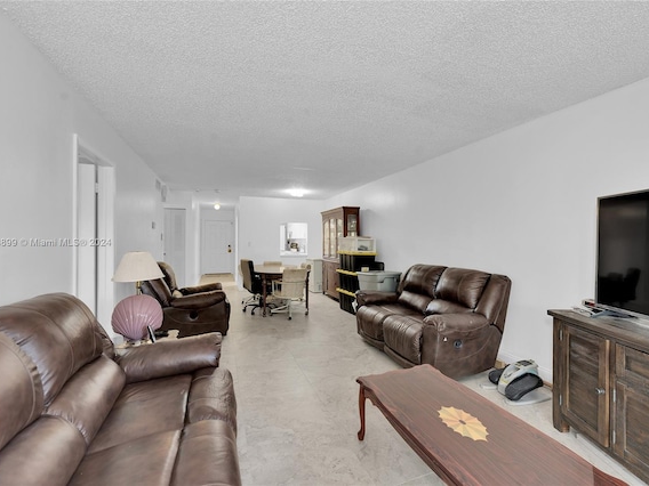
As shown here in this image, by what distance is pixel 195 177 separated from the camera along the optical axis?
19.0 feet

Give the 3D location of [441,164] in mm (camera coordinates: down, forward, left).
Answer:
(-1060, 4307, -1591)

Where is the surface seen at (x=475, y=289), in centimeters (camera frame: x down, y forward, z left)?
(48, 329, -157)

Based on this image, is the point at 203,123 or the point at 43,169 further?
the point at 203,123

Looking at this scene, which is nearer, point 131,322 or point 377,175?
point 131,322

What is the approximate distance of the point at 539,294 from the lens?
296 centimetres

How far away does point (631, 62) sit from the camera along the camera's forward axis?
202cm

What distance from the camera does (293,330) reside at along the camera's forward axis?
4697 mm

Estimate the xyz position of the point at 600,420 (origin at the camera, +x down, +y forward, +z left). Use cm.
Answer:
(107, 190, -167)

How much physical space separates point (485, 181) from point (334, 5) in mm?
2773

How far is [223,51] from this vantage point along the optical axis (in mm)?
1934

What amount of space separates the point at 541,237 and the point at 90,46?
3.73 meters

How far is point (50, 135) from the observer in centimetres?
207

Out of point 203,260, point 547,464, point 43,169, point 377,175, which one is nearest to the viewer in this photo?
point 547,464

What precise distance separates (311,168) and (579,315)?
3.81m

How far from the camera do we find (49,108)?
207cm

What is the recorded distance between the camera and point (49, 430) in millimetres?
1177

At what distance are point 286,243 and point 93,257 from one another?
17.7ft

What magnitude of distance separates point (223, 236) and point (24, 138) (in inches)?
376

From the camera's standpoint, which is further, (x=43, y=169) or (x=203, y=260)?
(x=203, y=260)

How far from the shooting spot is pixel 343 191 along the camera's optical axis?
725cm

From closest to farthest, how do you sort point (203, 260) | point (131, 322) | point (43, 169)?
point (43, 169)
point (131, 322)
point (203, 260)

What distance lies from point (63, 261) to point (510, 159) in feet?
13.1
